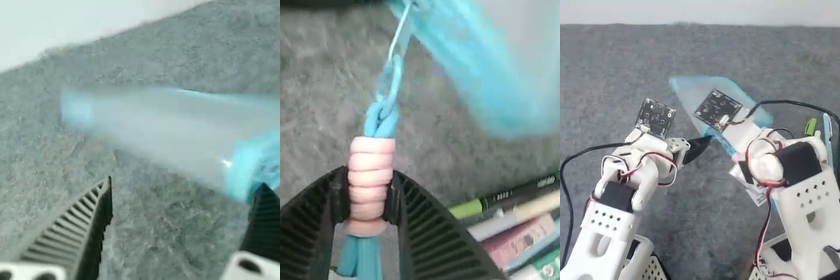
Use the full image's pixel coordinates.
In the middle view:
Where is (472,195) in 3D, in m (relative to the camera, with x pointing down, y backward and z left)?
(0.046, -0.293, -0.043)

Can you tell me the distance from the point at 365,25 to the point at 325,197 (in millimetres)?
169

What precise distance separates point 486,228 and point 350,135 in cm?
13.3

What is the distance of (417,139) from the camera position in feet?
0.892

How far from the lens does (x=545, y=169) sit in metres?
0.305

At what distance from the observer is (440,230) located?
101 millimetres

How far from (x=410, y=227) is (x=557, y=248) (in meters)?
0.252

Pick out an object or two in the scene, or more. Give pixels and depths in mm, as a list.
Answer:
- pink zip-pull (368,185): 124 mm

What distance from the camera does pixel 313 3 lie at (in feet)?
0.344

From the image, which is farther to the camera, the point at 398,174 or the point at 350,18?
the point at 350,18

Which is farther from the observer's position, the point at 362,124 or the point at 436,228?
the point at 362,124

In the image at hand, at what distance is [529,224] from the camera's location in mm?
295

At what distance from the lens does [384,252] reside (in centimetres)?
27.9

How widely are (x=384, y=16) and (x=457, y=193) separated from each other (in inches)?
5.93

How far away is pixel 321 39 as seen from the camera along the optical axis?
24.1 centimetres

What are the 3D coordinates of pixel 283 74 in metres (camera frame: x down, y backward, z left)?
(-0.047, -0.238, 0.097)

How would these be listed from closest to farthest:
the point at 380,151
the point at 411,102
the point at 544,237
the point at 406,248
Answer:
the point at 406,248 < the point at 380,151 < the point at 411,102 < the point at 544,237

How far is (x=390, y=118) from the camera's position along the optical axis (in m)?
0.129
